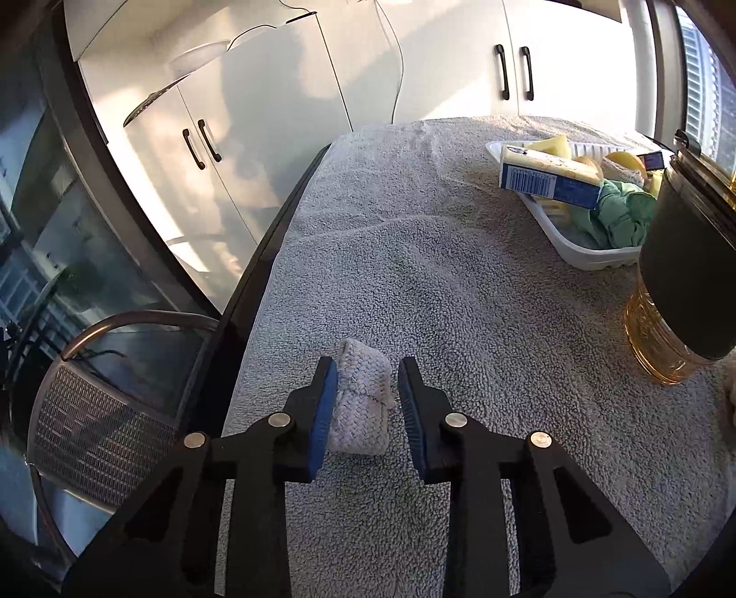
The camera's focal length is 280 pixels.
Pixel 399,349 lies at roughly 16 cm from the camera.
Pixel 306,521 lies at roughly 10 cm from the camera.
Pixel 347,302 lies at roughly 19 cm from the camera.
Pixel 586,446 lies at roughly 9 cm from the camera.
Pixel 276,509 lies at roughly 5 cm from the camera.
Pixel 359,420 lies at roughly 11 cm from the camera.
